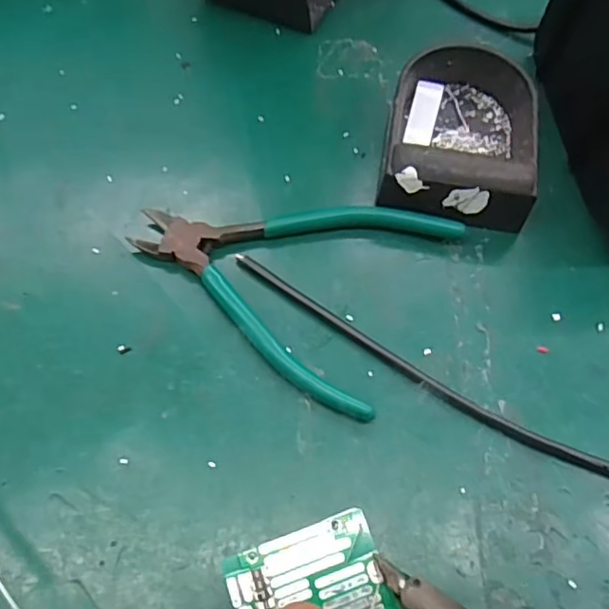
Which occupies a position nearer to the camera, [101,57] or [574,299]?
[574,299]

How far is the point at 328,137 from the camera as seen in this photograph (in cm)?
33.9

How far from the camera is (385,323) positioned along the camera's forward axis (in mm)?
288

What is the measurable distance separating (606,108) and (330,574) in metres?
0.253

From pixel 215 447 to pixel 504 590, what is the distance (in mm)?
133

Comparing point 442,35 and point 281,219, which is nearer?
point 281,219

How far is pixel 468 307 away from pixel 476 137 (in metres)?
0.101

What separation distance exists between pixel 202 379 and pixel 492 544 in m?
0.145

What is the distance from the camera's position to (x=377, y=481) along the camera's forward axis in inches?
10.02

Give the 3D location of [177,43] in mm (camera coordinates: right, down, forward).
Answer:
(-80, -164, 371)

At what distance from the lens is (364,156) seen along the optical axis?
1.091 feet

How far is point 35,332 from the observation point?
0.284m

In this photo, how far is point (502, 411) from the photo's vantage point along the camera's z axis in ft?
0.885

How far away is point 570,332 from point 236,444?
0.169 meters

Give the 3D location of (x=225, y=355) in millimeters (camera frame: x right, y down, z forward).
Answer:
(-38, 24, 279)

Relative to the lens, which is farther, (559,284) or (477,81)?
(477,81)

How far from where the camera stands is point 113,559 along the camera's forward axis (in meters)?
0.239

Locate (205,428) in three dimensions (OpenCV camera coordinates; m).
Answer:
(-0.045, 0.056, 0.263)

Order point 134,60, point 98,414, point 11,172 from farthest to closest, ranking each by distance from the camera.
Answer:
point 134,60
point 11,172
point 98,414

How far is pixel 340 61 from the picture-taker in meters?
0.365

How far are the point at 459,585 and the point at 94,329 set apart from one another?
201 mm

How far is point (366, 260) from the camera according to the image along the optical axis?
303 millimetres

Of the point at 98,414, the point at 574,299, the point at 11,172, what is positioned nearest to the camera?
the point at 98,414
